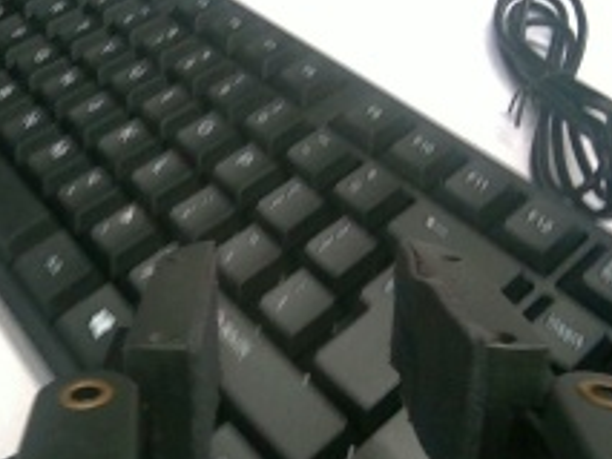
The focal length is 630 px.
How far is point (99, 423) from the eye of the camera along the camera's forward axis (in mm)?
62

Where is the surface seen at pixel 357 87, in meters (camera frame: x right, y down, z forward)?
(0.016, -0.045, 0.201)

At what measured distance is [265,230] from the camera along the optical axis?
0.164 m

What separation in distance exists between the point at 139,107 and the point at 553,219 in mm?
124

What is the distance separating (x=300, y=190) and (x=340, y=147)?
20 millimetres

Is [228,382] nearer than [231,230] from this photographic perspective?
Yes

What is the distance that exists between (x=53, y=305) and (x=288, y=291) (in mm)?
58

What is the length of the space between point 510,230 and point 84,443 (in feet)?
0.409

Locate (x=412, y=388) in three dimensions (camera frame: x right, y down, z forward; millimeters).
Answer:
(16, 24, 95)

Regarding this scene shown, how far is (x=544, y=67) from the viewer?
0.224 m

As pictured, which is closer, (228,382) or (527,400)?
(527,400)

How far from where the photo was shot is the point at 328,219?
16.5cm

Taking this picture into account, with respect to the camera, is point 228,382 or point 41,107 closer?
point 228,382

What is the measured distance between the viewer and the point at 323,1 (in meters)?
0.271

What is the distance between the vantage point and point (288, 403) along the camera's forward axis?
5.18 inches

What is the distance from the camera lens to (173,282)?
0.088 m

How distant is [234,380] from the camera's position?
0.441 feet

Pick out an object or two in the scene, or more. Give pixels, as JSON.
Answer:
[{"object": "coiled cable", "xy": [561, 101]}]
